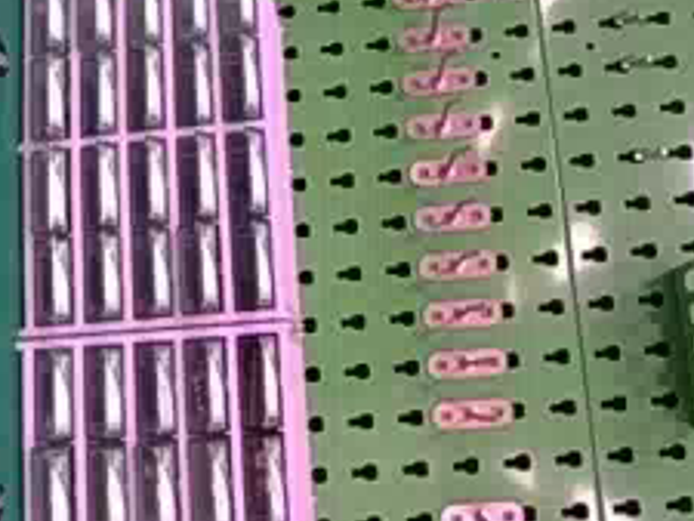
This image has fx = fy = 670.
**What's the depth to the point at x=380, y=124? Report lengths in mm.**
It's roughly 714 mm from the lens.

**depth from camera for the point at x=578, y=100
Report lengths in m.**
0.715 m or so.

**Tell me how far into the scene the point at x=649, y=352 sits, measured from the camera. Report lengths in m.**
Somewhere near 0.673 m.

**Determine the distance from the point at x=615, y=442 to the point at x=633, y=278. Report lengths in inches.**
6.4 in

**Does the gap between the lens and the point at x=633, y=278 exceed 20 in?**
Yep

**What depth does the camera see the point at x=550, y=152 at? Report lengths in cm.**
Looks like 70.6 cm.

